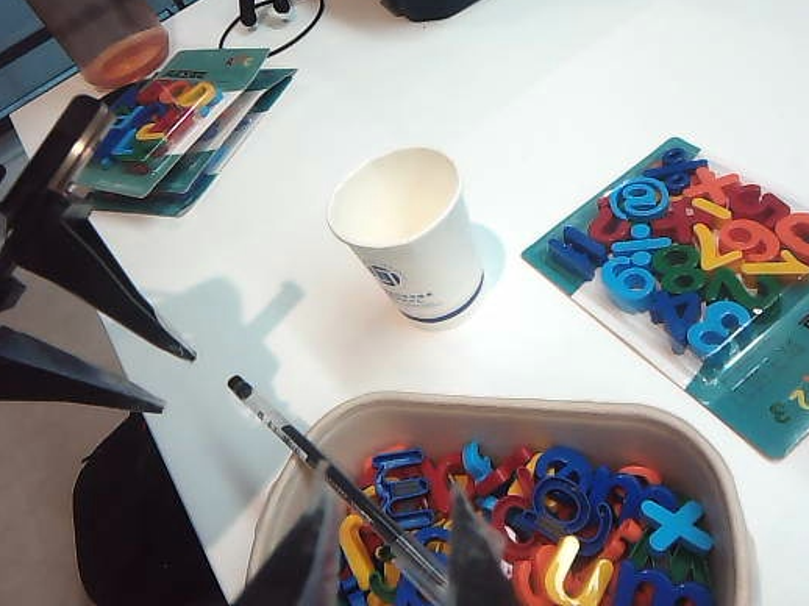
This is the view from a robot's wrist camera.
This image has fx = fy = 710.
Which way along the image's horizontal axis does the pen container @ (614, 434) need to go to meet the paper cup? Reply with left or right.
Left.
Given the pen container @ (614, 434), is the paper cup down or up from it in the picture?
Up.
